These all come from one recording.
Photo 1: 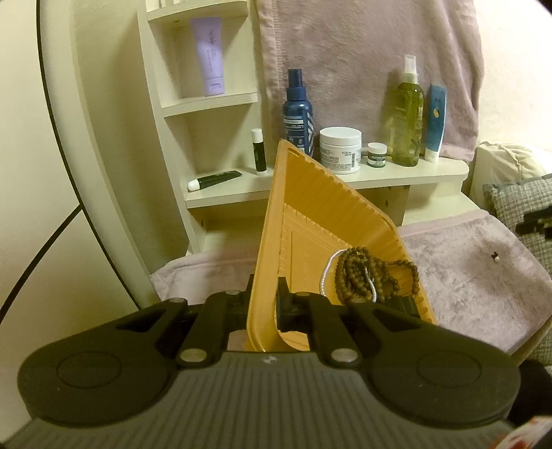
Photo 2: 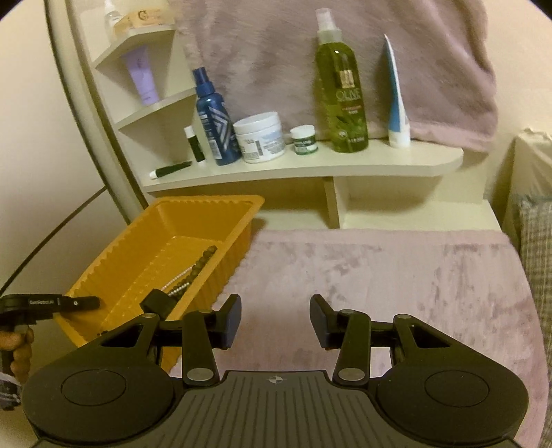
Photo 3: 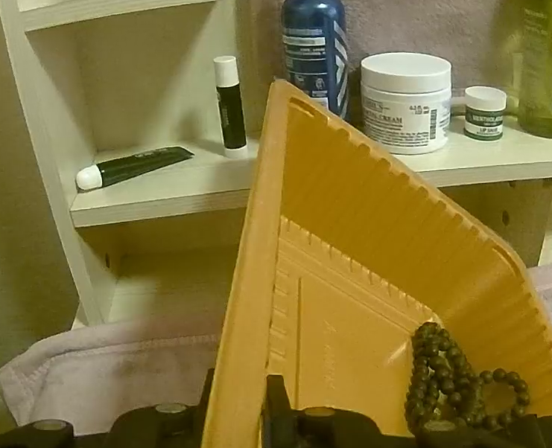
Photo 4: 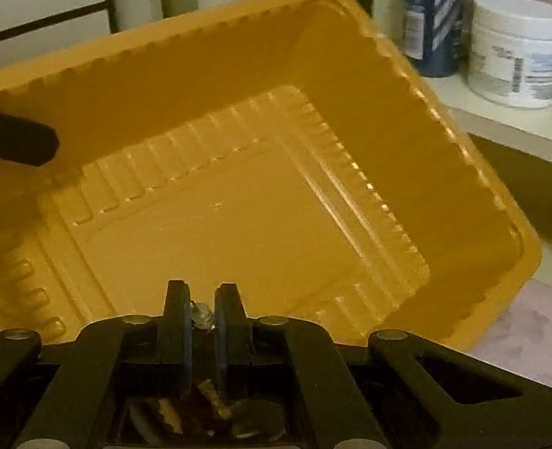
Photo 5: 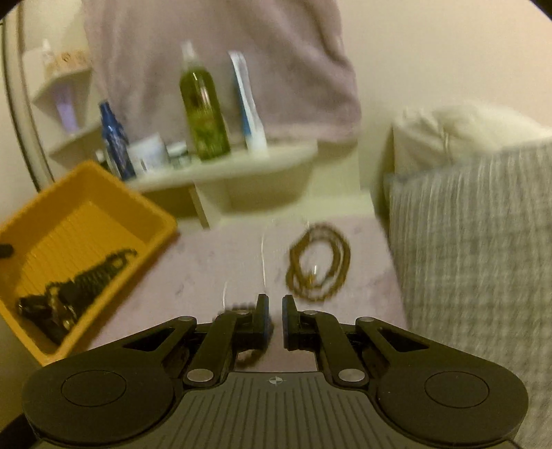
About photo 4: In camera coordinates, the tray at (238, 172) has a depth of 30.2 cm.
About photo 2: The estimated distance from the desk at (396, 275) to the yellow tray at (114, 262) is 37.6 cm.
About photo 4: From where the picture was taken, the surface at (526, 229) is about 29.0 cm away.
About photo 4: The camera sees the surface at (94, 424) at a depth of 6.2 cm.
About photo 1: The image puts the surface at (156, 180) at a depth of 43.5 cm.
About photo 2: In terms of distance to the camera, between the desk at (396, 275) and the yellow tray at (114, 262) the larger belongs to the yellow tray.
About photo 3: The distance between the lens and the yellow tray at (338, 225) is 33.2 cm.
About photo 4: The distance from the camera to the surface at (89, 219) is 25.5 cm.
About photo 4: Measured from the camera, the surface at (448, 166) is 30.6 cm away.
